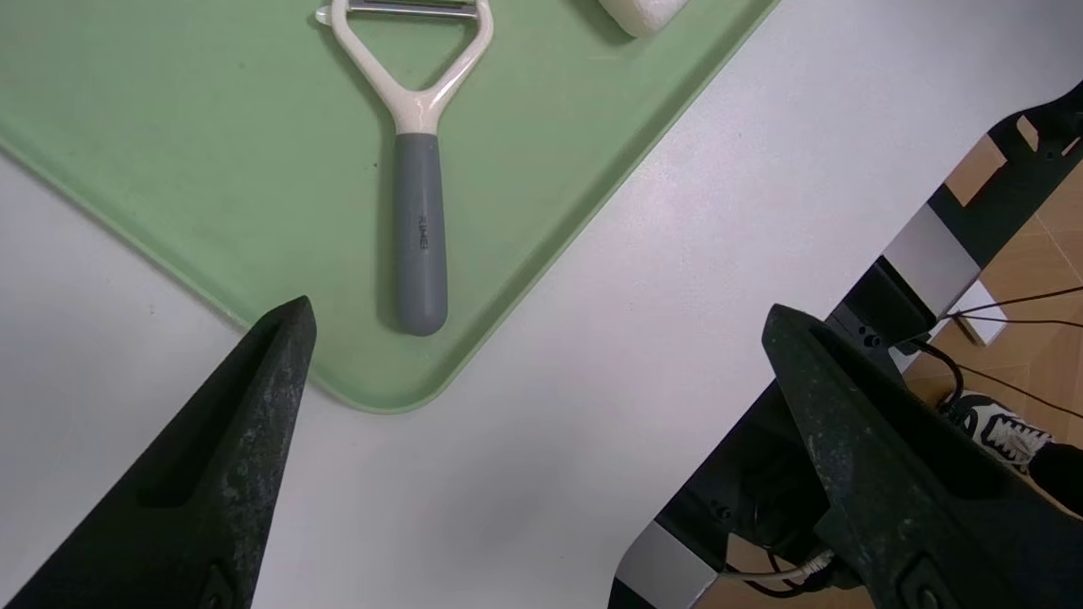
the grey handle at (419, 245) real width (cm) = 2.1
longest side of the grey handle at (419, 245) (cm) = 8.4
